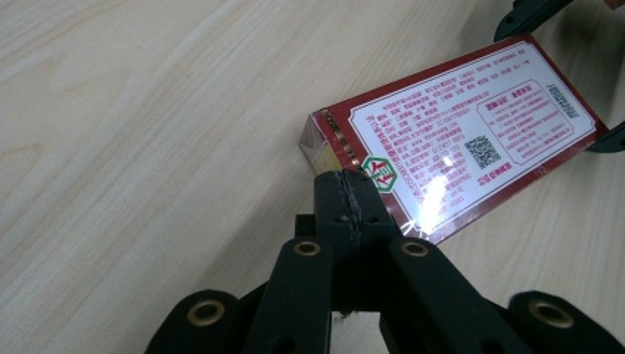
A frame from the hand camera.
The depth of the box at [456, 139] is 12.0 cm.
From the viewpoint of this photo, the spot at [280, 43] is 14.9 cm away.
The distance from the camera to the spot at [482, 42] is 17.7 cm.
